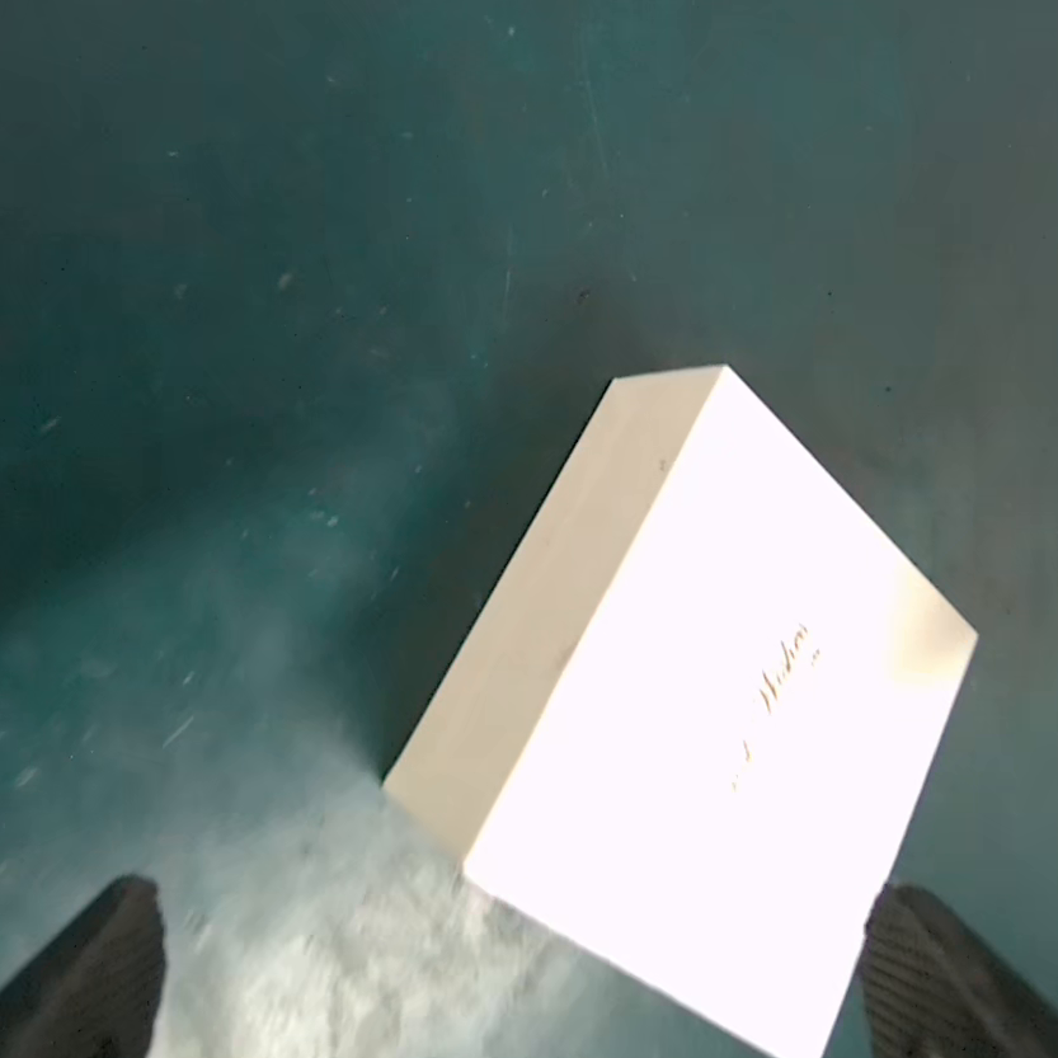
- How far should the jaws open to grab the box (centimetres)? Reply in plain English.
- Measured across, the box comes to 9.6 centimeters.
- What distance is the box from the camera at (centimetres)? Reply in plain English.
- Measured from the camera, the box is 14.6 centimeters away.
